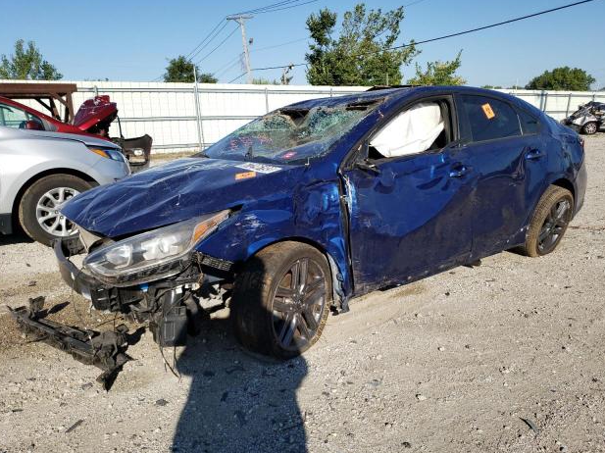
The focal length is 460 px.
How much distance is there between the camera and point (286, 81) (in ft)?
139

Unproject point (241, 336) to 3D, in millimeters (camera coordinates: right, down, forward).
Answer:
(-357, 647, 2675)

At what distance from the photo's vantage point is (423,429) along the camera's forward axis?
2.22 metres

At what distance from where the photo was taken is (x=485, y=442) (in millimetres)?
2115

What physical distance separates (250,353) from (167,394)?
0.54m

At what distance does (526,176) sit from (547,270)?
0.99 metres

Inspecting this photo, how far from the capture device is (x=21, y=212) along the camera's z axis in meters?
5.04

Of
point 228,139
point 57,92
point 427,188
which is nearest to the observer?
point 427,188

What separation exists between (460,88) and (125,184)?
8.90 ft

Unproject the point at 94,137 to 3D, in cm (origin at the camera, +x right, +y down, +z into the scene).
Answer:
(-265, -113, 582)

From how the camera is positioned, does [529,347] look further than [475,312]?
No

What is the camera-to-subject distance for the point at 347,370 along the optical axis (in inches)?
108

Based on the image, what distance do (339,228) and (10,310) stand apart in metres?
2.33

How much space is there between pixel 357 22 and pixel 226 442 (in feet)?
122

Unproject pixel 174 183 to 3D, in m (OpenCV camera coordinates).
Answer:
(-0.79, -0.26, 2.81)

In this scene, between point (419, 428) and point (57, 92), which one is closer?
point (419, 428)

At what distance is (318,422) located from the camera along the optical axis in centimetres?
229

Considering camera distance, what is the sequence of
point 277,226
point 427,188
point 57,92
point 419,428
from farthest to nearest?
1. point 57,92
2. point 427,188
3. point 277,226
4. point 419,428

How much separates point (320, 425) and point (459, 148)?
2313mm

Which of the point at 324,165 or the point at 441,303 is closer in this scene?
the point at 324,165

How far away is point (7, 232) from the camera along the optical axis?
16.6 ft

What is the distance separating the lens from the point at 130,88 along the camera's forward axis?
16648mm

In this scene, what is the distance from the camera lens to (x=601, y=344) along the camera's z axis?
295cm
